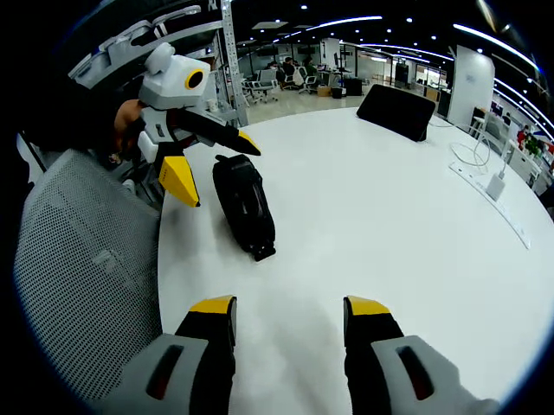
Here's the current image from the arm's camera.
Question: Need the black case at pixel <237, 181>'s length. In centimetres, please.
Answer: 11

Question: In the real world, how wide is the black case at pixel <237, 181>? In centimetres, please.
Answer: 4

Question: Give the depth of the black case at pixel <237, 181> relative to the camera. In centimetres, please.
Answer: 16

